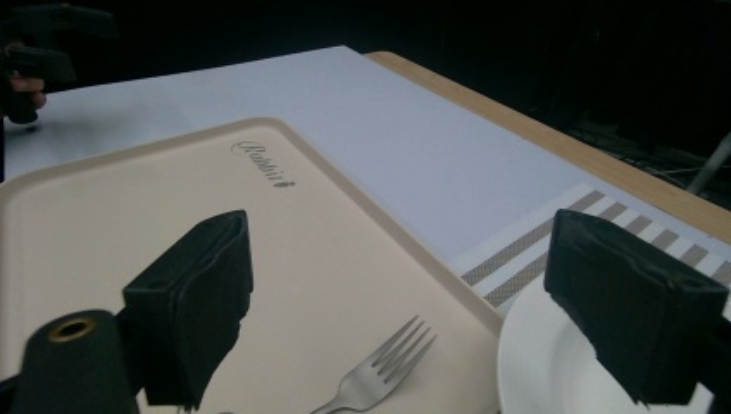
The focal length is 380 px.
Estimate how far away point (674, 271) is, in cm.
6.4
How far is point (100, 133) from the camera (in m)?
0.426
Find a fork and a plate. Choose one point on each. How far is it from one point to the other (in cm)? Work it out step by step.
Fork: pixel (369, 383), depth ≈ 21.5 cm
Plate: pixel (554, 382), depth ≈ 20.1 cm
Gap across the image ≈ 10.0 cm
Depth gap = 21.5 - 20.1 = 1.4 cm
Distance = √(gap across the image² + depth gap²) = √(10.0² + 1.4²) = 10.1 cm
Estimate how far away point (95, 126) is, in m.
0.436
